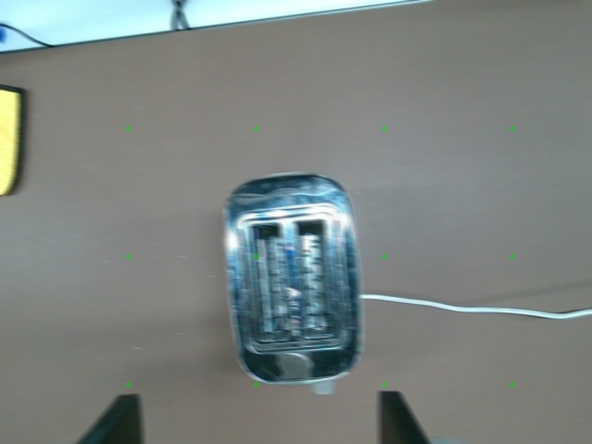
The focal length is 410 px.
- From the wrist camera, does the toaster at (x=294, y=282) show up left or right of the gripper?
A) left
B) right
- B
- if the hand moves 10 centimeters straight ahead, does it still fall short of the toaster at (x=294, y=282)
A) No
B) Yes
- B
